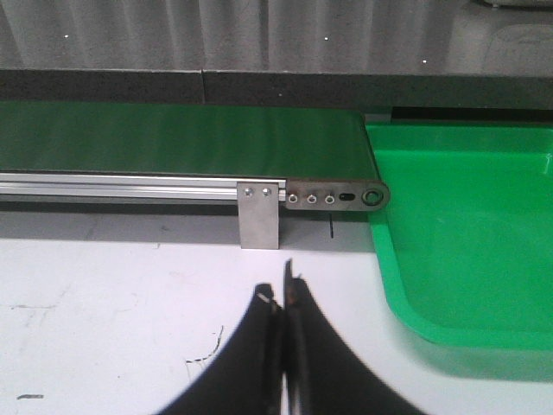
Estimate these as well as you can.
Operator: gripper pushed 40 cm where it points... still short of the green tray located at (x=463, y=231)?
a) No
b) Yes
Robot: a) No
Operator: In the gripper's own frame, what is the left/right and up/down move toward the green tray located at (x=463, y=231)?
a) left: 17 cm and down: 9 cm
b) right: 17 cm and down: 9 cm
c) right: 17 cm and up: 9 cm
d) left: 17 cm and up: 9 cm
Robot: b) right: 17 cm and down: 9 cm
